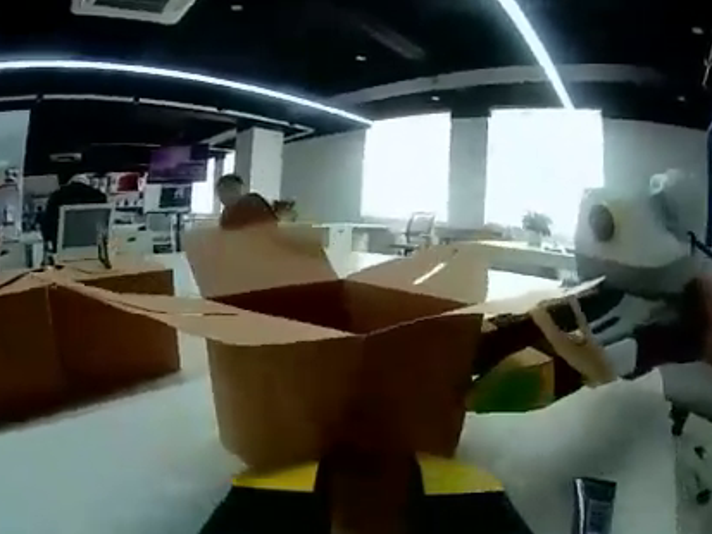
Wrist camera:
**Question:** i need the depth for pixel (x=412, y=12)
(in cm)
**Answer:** Roughly 266.6 cm.

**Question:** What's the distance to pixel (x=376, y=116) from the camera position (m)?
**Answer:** Roughly 5.138 m.

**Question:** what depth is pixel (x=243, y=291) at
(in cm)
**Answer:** Roughly 18.3 cm.

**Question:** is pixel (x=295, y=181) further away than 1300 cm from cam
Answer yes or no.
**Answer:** No.

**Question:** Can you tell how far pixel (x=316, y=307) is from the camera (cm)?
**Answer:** Roughly 21.4 cm.

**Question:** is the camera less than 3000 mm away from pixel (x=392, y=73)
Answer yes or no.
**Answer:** No.

